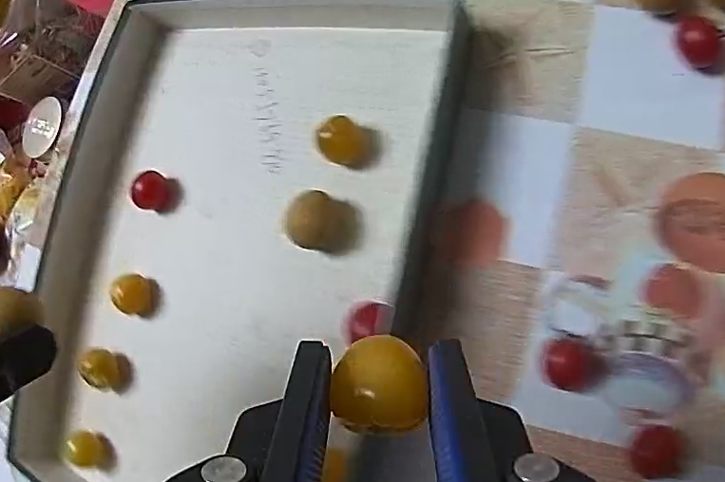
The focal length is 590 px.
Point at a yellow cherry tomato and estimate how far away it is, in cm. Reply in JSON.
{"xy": [378, 384], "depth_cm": 11.4}
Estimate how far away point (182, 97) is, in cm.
32.2
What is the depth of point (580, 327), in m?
0.223
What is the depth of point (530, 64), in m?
0.256
